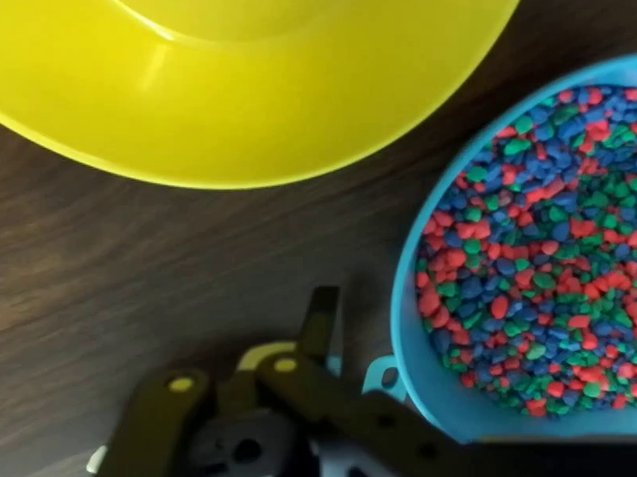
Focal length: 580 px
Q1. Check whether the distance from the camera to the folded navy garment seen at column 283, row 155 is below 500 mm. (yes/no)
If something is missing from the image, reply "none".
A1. none

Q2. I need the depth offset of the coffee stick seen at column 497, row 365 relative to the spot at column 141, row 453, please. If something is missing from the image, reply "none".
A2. none

